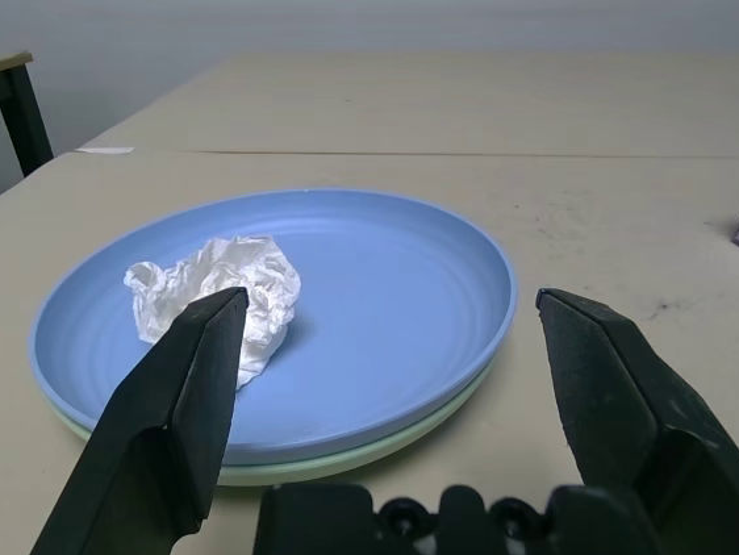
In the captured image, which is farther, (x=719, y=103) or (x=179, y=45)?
(x=179, y=45)

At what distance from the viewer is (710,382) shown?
0.681 feet

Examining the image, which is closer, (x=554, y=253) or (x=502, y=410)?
(x=502, y=410)

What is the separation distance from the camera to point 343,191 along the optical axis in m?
0.29

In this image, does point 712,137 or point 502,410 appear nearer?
point 502,410

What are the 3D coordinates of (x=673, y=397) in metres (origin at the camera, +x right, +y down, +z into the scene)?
(0.048, 0.019, 0.081)

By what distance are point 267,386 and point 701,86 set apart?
29.00 inches

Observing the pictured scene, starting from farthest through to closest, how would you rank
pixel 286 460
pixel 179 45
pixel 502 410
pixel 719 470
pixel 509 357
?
pixel 179 45 > pixel 509 357 > pixel 502 410 > pixel 286 460 > pixel 719 470

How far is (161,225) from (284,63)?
0.70 m

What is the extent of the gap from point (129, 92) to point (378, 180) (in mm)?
1291

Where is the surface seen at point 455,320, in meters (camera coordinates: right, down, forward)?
(0.036, 0.017, 0.214)

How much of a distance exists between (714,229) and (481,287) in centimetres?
19.8

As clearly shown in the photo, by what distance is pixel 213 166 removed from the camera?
432 mm

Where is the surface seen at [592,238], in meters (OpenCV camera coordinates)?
(0.135, -0.024, 0.314)

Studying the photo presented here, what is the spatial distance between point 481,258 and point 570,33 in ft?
3.77

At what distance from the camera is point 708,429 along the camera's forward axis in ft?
0.25

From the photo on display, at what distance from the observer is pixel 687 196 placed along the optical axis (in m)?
0.37

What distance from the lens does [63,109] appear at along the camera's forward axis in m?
1.47

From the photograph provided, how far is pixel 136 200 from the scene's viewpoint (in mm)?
368

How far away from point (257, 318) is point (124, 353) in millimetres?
60

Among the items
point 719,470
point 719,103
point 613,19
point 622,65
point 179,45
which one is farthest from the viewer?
point 179,45

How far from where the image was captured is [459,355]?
0.20m

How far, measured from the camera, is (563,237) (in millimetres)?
316
